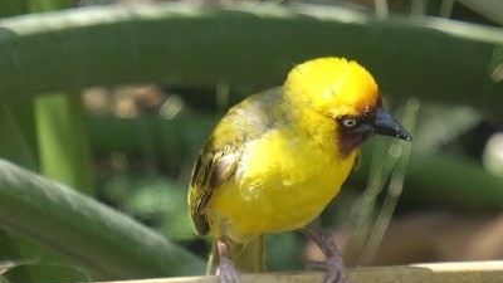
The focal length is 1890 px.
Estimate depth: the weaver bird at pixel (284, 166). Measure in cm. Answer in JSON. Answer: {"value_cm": 64.6}
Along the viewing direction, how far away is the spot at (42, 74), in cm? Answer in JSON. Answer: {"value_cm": 57.9}
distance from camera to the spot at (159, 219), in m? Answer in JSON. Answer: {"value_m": 0.800}
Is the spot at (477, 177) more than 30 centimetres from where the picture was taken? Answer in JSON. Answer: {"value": true}
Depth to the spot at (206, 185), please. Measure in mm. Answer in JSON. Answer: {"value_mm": 671}
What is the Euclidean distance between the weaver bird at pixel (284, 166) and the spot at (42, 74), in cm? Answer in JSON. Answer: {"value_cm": 10.3}
